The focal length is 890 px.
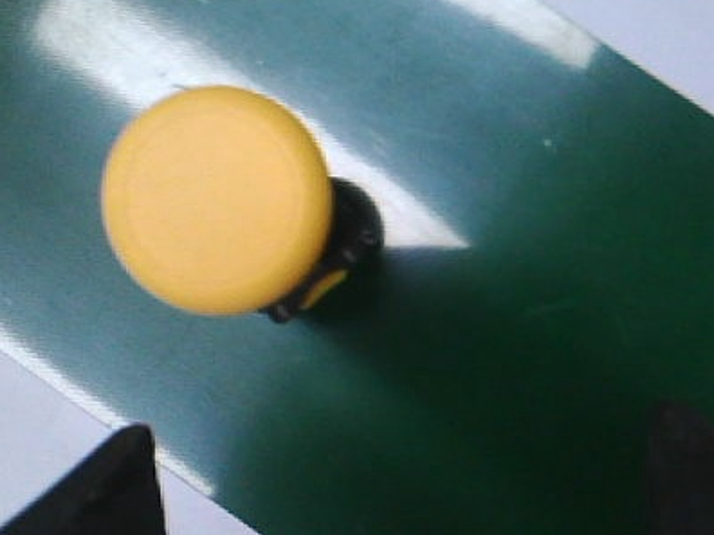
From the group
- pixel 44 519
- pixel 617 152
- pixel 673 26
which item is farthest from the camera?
pixel 673 26

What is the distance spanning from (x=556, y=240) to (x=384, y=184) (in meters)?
0.044

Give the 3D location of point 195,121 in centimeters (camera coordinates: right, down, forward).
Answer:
(-2.2, -2.0, 12.2)

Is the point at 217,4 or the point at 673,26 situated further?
the point at 673,26

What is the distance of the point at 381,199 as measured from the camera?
0.708 ft

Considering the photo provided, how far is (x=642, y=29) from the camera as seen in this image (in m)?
0.276

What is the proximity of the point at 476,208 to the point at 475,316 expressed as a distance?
0.086 feet

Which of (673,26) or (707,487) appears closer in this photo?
(707,487)

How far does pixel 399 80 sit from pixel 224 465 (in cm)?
10.3

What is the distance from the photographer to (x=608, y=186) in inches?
8.31

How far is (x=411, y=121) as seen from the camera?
215 millimetres

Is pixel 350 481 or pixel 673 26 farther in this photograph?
pixel 673 26

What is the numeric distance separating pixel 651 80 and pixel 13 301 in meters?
0.164

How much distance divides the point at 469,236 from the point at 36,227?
10.6 cm

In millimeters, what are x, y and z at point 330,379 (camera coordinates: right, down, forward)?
(-6, 27, 217)

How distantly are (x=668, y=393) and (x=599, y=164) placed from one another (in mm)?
57

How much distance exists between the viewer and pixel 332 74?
21.7 centimetres

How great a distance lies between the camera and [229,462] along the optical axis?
0.218 meters

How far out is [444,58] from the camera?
8.44 inches

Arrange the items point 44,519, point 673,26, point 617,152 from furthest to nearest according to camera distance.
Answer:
point 673,26 > point 617,152 > point 44,519

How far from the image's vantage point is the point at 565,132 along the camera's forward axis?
0.212 metres

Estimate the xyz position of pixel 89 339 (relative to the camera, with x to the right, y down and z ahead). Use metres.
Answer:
(-0.065, 0.017, 0.221)

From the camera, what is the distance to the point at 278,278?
0.122 metres
